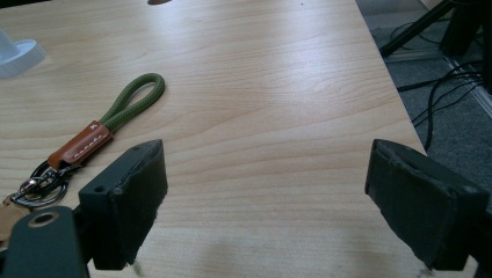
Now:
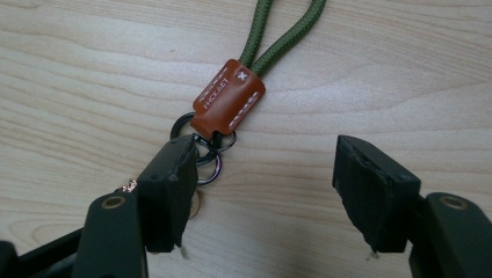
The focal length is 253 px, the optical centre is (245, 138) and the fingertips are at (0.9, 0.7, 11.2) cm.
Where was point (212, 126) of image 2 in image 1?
[60, 158]
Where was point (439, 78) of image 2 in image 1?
[233, 111]
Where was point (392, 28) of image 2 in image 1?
[204, 94]
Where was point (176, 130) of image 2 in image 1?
[38, 172]
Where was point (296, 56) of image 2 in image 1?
[142, 118]
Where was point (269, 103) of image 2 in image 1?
[117, 146]
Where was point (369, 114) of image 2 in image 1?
[185, 139]
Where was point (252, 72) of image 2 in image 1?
[102, 124]
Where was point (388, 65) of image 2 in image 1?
[200, 111]
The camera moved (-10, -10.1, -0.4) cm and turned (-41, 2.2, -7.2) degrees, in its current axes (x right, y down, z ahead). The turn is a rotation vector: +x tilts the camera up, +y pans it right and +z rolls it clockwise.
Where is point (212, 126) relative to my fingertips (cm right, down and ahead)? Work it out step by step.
Same point in image 1: (60, 158)
Lens distortion: small
Without the rotation = (60, 158) rotated by (41, -2.2, 7.2) degrees = (-1, -89)
Disparity in y = -89 − 126 = -215 px
Pixels from centre = -89 − 138 = -227 px
Depth = (focal length × move down − pixels from centre × move ahead) / disparity = (253 × (-10.1) − (-227) × (-0.4)) / (-215) = (-2555.3 − 90.8) / (-215) = -2646.1 / (-215) = 12.3 cm
Right of the camera = (x − centre x) × depth / focal length = (212 − 245) × 12.3 / 253 = -1.6 cm
Down from the camera = (y − centre y) × depth / focal length = (126 − 138) × 12.3 / 253 = -0.6 cm
Offset = (right, down, depth) − fingertips = (-1.6, -0.6, 12.3) − (0.9, 0.7, 11.2) = (-2.5, -1.3, 1.1) cm
If I closed now, would that point be between the fingertips? maybe
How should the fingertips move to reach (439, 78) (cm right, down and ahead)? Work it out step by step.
Same point in image 1: (233, 111)
Lens distortion: small
Without the rotation = (233, 111) rotated by (41, -2.2, 7.2) degrees = (236, -137)
Disparity in y = -137 − 78 = -215 px
Pixels from centre = -137 − 138 = -275 px
Depth = (focal length × move down − pixels from centre × move ahead) / disparity = (253 × (-10.1) − (-275) × (-0.4)) / (-215) = (-2555.3 − 110) / (-215) = -2665.3 / (-215) = 12.4 cm
Right of the camera = (x − centre x) × depth / focal length = (439 − 245) × 12.4 / 253 = 9.5 cm
Down from the camera = (y − centre y) × depth / focal length = (78 − 138) × 12.4 / 253 = -2.9 cm
Offset = (right, down, depth) − fingertips = (9.5, -2.9, 12.4) − (0.9, 0.7, 11.2) = (8.6, -3.6, 1.2) cm
If I closed now, would that point be between the fingertips? no
